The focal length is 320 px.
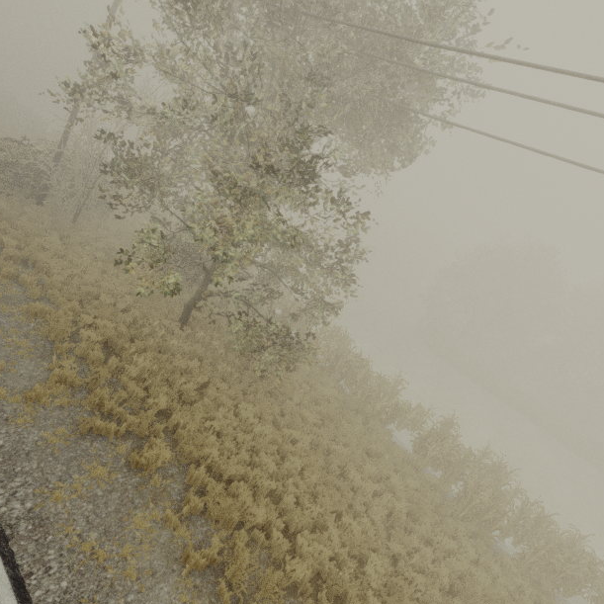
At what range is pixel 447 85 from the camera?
29.4 ft

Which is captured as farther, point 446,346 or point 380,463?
point 446,346

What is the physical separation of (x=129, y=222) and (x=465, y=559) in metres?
24.6

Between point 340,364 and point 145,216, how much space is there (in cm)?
2001

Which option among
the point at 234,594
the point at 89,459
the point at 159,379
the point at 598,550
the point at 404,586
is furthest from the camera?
the point at 598,550

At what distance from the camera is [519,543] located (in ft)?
38.3

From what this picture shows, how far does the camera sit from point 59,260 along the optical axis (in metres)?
12.4

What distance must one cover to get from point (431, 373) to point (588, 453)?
16.6m

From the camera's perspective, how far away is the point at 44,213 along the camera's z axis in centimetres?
1629

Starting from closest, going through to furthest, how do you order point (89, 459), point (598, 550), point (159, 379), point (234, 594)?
point (234, 594) < point (89, 459) < point (159, 379) < point (598, 550)

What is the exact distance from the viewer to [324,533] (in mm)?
7703

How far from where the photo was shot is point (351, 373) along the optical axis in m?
16.7

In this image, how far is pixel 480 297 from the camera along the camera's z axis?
3477cm

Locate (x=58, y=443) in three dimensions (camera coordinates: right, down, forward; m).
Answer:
(-5.15, 3.00, 6.74)

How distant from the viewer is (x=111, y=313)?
1112 centimetres

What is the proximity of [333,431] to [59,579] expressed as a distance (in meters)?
8.64

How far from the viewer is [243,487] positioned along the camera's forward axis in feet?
24.4

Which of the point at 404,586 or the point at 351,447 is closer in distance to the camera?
the point at 404,586

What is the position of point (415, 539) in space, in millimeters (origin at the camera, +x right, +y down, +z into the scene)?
(3263, 6803, 9104)

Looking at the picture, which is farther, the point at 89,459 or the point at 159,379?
the point at 159,379

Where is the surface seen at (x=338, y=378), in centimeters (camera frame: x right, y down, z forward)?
(184, 383, 1589)

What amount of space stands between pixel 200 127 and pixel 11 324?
7.62m
